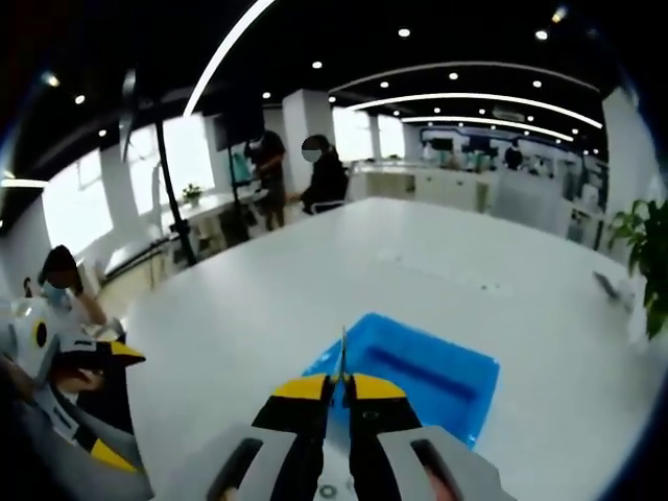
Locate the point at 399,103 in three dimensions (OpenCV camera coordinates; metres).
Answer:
(1.493, -3.901, 4.122)

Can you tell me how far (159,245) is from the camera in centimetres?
53.2

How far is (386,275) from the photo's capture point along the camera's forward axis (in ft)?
1.448

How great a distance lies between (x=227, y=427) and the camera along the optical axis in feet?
0.593

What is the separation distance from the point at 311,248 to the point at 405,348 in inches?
16.10

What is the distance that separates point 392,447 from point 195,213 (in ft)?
7.064

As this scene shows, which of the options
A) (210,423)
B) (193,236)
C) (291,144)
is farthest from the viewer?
(291,144)

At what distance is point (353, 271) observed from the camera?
0.464 m

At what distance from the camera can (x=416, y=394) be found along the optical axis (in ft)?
0.681

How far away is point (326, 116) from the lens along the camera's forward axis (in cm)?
314.9

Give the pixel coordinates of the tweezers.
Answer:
[342, 353]

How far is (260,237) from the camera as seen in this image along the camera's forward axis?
73.0 cm

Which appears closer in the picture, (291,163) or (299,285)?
(299,285)

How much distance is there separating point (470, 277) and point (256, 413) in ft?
1.446

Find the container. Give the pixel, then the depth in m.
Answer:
[428,378], 0.221 m

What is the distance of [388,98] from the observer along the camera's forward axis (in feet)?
11.845

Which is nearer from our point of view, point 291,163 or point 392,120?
point 291,163

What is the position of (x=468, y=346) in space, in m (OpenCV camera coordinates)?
(0.182, 0.111, 0.255)

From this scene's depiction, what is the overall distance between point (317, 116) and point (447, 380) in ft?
12.639
